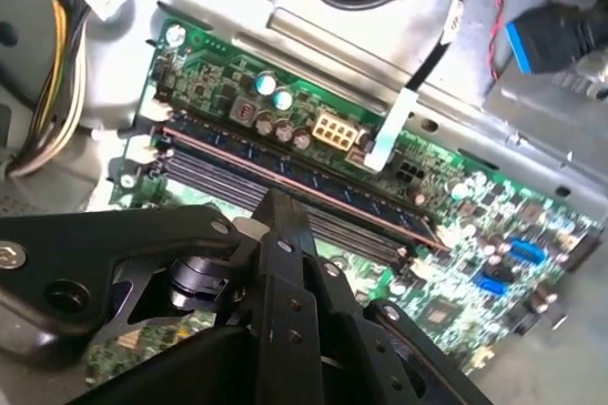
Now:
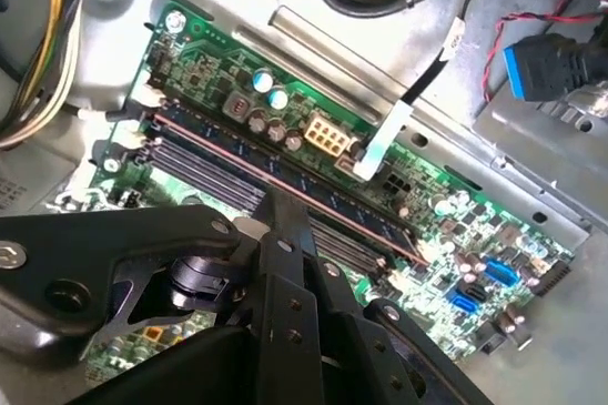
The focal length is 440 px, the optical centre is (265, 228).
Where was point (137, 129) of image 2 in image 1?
[148, 143]
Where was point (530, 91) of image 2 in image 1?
[537, 64]
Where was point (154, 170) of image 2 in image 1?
[169, 181]
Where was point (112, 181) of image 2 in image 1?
[130, 196]
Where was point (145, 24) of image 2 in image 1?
[147, 41]
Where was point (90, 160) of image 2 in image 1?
[107, 178]
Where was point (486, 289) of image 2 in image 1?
[513, 269]
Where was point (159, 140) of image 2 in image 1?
[171, 152]
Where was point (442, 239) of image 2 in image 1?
[462, 223]
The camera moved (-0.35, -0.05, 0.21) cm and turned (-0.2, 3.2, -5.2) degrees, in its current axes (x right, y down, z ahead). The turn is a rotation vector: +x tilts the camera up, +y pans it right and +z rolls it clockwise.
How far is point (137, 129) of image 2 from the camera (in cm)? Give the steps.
In image 1: (148, 143)
Lens distortion: small
Corrected for the turn = (148, 143) rotated by (0.2, -3.2, 5.2) degrees = (130, 128)
Shift in x = 130 - 137 = -7 px, too small to triangulate
Depth by eye ≈ 19.1 cm
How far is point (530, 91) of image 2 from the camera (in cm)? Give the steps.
In image 1: (537, 64)
Lens distortion: small
Corrected for the turn = (537, 64) rotated by (0.2, -3.2, 5.2) degrees = (518, 91)
Shift in x = 518 - 530 = -12 px
Pixels from centre = 518 - 265 = 253 px
Depth = (focal length × move right - pixels from centre × move ahead) / shift = (440 × (-0.35) - 253 × 0.21) / (-12) = (-154 - 53.13) / (-12) = -207.13 / (-12) = 17.3 cm
